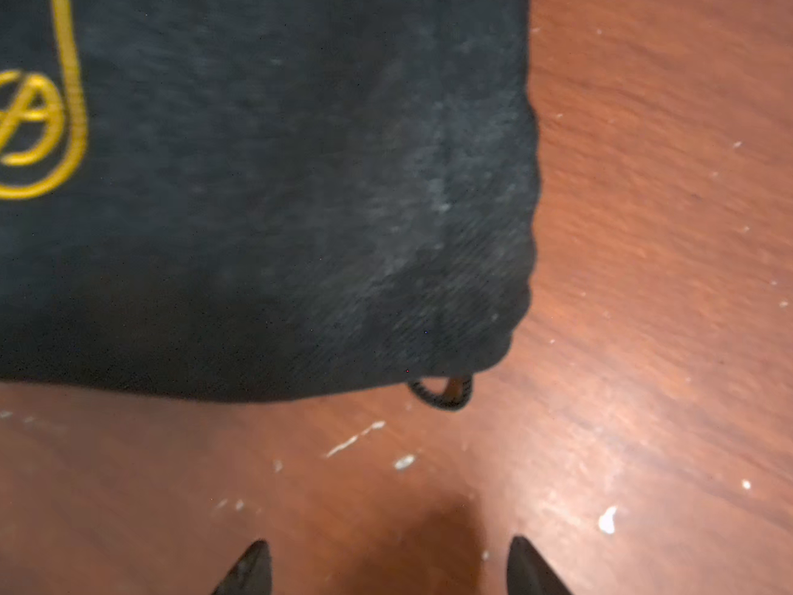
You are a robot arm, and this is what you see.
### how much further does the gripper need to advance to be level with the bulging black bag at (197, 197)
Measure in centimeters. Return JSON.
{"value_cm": 5.1}

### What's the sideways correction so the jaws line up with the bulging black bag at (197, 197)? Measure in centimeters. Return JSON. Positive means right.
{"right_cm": -5.3}

